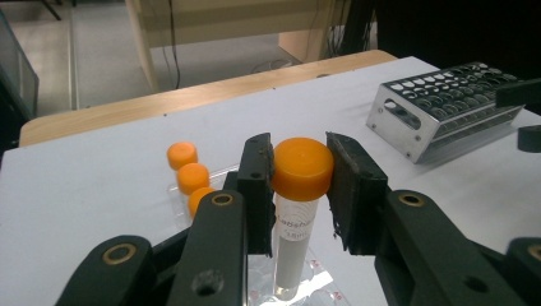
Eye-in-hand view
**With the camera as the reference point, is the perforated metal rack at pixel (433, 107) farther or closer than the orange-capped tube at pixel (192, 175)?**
Farther

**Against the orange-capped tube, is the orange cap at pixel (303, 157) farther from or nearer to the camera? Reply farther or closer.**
Closer

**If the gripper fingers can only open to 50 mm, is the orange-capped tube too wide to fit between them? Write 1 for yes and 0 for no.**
0

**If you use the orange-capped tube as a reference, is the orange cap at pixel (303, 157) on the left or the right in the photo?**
Right

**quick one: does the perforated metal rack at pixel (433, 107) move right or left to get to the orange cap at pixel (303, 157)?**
Left

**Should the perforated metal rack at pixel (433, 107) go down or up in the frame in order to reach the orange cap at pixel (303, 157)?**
Down

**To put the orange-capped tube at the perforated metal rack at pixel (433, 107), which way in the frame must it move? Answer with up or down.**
Up

